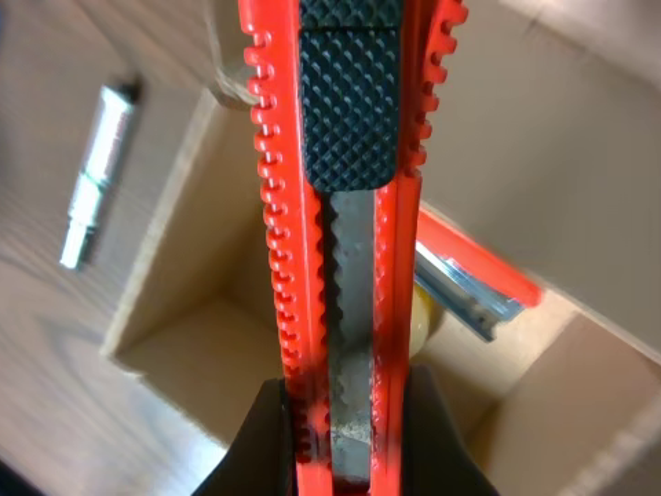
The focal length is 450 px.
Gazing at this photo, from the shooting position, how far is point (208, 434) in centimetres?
20.3

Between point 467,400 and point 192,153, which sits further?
point 467,400

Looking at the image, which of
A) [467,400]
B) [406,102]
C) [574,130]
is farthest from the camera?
[467,400]

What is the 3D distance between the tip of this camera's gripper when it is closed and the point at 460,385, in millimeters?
191

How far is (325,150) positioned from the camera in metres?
0.061

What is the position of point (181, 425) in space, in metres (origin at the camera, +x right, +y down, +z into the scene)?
(-0.113, 0.134, 0.339)

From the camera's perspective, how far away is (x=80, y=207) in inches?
12.41

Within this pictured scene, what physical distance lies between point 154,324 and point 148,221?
101 millimetres

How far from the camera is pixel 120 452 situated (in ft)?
1.198

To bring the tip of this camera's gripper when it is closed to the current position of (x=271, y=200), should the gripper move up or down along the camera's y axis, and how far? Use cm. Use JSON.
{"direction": "up", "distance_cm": 4.1}

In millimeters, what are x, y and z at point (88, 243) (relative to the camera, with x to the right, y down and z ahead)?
(-176, -4, 327)

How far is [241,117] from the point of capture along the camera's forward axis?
0.183 m

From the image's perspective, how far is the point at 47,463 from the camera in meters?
0.396

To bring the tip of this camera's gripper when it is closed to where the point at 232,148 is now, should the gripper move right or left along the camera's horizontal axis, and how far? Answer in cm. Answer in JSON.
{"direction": "left", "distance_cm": 4.4}

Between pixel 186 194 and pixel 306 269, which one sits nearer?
pixel 306 269

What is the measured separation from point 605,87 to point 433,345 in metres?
0.158

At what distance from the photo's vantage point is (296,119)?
61mm

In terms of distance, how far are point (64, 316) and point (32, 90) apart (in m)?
0.168

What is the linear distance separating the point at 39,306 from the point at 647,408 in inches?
15.66

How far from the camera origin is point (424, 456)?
0.058 meters

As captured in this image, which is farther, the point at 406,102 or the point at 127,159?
the point at 127,159

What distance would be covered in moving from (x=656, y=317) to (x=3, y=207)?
0.413 metres

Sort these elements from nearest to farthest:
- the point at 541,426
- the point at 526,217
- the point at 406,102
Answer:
the point at 406,102 < the point at 526,217 < the point at 541,426

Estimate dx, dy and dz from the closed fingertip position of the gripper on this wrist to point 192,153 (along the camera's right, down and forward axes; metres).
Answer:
(-0.055, -0.071, 0.079)

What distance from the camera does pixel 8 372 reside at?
0.385m

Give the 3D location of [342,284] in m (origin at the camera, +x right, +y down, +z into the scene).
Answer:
(0.002, 0.006, 0.071)

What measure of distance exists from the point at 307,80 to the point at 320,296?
0.032 metres
